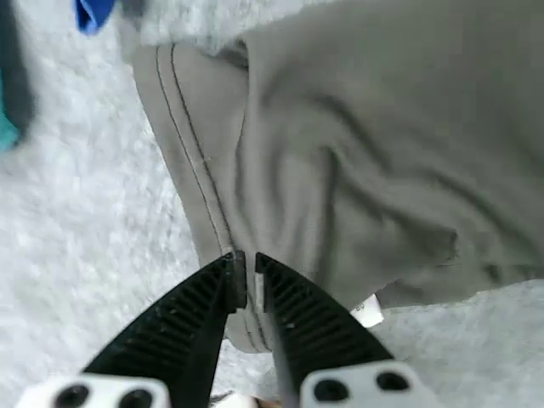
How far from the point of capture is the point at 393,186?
18.8 centimetres

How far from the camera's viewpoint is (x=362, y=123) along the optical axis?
17.9cm

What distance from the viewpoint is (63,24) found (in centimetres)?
17.5

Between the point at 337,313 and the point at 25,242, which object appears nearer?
the point at 337,313

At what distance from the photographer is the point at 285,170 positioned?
0.185m

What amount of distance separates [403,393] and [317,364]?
0.018 metres

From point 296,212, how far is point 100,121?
0.347 feet

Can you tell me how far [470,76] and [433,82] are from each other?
0.017m

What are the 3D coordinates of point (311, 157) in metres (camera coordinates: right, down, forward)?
(0.024, -0.020, 0.182)

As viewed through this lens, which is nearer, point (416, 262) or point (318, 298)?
point (318, 298)

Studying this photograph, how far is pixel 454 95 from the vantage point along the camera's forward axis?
6.96 inches

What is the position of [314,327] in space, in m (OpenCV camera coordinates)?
(0.013, 0.031, 0.094)

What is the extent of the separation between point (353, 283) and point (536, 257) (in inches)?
3.79

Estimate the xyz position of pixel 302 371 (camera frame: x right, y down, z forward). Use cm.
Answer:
(0.9, 3.6, 8.1)

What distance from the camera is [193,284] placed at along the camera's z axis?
11.4cm

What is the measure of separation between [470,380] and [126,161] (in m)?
0.242

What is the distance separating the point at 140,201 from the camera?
208 millimetres

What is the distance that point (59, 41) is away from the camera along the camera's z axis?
0.177 meters

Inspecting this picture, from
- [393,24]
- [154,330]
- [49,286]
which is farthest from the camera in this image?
[49,286]

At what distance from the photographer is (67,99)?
0.603ft

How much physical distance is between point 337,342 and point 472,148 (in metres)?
0.139

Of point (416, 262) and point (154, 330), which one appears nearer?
point (154, 330)

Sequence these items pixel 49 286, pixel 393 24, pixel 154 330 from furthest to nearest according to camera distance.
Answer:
pixel 49 286
pixel 393 24
pixel 154 330
